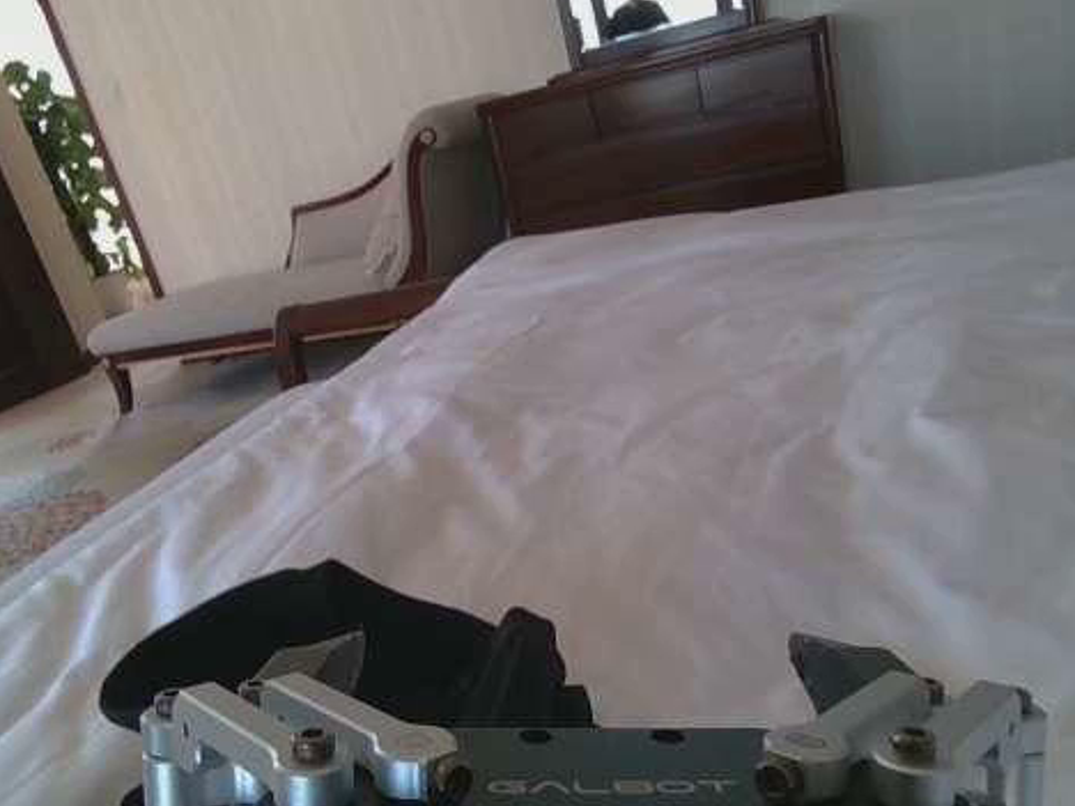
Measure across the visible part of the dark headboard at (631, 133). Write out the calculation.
Physical span ≈ 112.7 cm
Endpoints: (494, 154), (835, 103)
Apparent span = √((835 − 494)² + (154 − 103)²) = 345 px
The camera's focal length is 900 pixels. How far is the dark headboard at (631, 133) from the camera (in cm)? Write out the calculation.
Depth = focal length × physical span / apparent span = 900 × 112.7 / 345 = 294.0 cm
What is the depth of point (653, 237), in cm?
138.2
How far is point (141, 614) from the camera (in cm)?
65.0
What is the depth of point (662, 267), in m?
1.194
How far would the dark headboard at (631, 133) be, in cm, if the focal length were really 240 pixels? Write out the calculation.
Depth = focal length × physical span / apparent span = 240 × 112.7 / 345 = 78.4 cm
